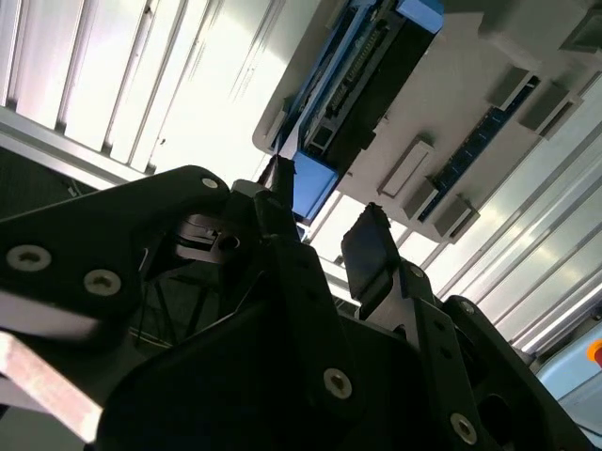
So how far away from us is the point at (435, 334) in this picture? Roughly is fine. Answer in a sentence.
The camera is separated from the point at (435, 334) by 88 mm.
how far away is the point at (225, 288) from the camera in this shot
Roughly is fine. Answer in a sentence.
The image puts the point at (225, 288) at a depth of 105 mm.
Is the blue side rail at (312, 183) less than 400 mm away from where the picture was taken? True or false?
True.
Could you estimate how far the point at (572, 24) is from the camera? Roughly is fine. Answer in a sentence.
The point at (572, 24) lies at roughly 147 mm from the camera.
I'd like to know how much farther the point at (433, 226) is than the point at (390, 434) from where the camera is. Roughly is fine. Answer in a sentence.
Compared with the point at (390, 434), the point at (433, 226) is farther from the lens by 283 mm.
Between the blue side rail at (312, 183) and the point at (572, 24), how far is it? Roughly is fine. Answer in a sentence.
The actual distance between the point at (572, 24) and the blue side rail at (312, 183) is close to 121 mm.
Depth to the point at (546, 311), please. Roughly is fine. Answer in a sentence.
Seen from the camera, the point at (546, 311) lies at a depth of 412 mm.
